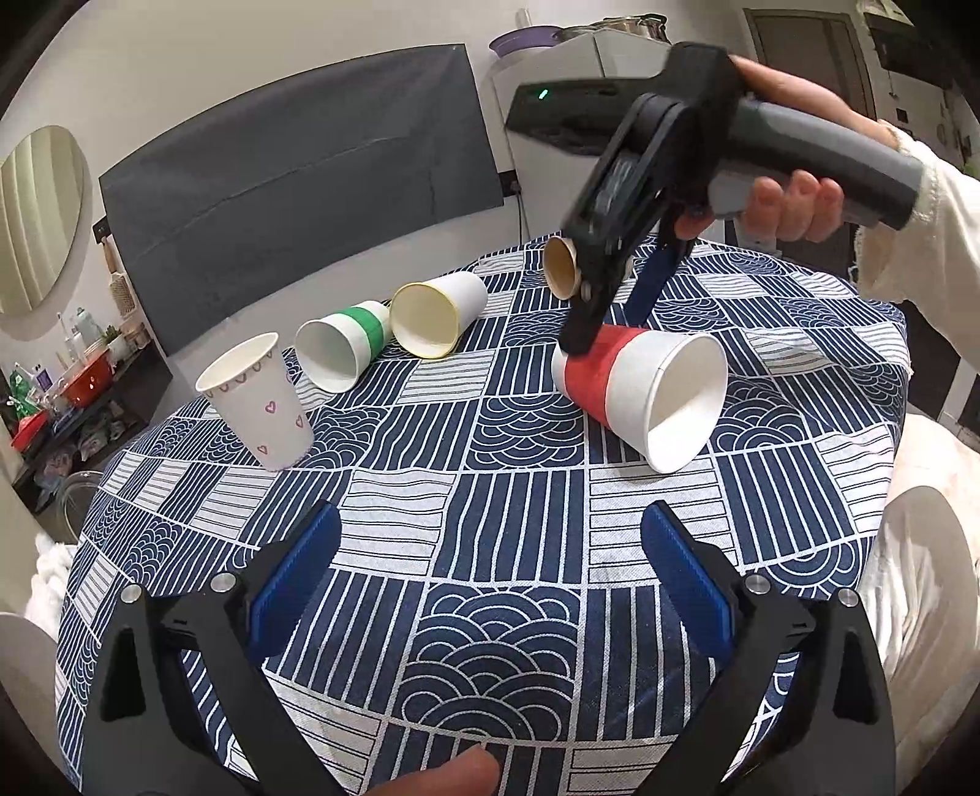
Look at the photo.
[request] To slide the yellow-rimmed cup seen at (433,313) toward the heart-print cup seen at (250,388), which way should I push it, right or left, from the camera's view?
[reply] left
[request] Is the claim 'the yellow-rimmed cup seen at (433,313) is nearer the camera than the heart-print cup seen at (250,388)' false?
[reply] yes
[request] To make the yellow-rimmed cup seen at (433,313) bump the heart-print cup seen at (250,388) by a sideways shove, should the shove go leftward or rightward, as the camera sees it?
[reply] leftward
